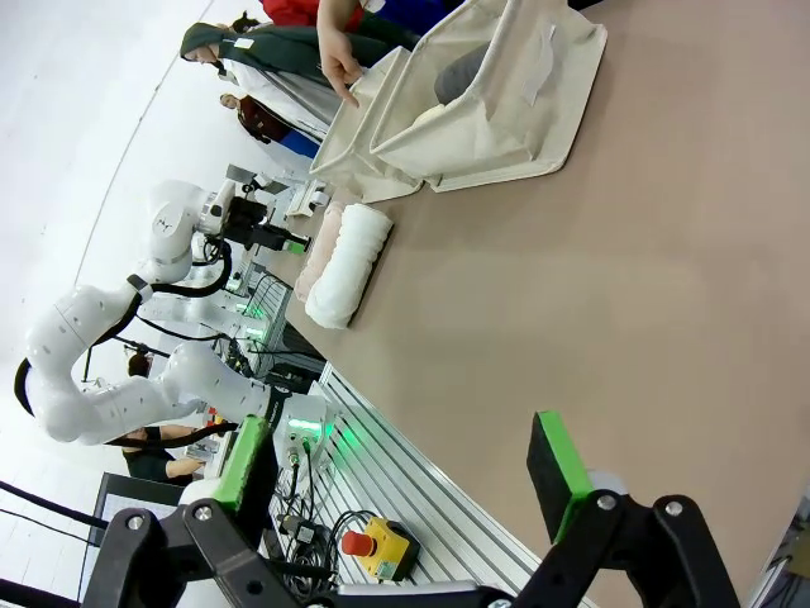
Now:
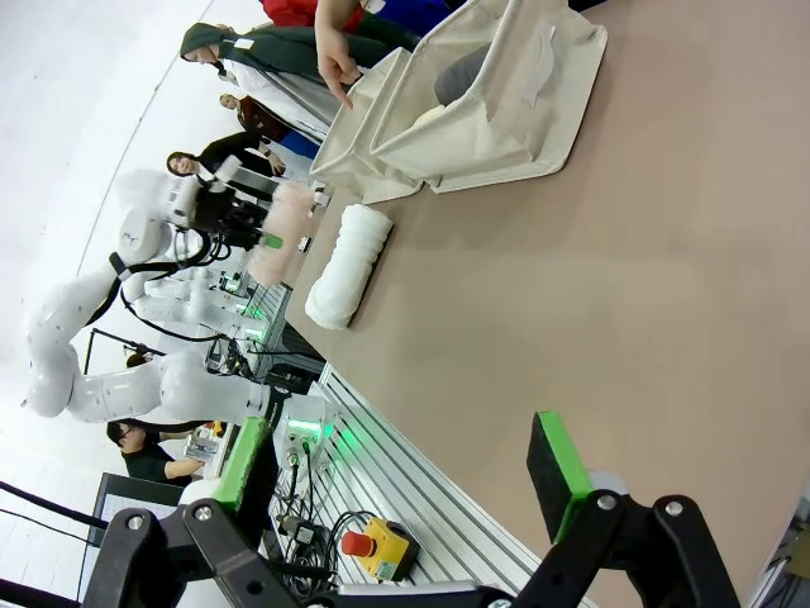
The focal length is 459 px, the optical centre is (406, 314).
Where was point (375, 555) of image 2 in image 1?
[375, 555]
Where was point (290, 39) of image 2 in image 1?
[290, 39]
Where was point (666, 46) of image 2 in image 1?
[666, 44]
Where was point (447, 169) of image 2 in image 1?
[447, 168]
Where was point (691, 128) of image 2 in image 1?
[691, 127]
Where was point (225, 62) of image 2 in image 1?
[225, 62]
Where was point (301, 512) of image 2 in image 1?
[302, 511]
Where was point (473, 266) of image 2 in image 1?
[473, 265]
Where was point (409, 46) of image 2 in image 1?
[409, 45]
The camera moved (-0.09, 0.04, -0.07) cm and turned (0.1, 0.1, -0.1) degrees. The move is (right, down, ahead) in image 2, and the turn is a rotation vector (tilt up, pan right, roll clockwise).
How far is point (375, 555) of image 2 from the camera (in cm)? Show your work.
Match in image 1: (375, 555)
Lens distortion: too large to triangulate
Depth by eye ≈ 61.6 cm
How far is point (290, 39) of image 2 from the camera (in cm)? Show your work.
Match in image 1: (290, 39)
Lens distortion: too large to triangulate
Depth by eye ≈ 162.6 cm
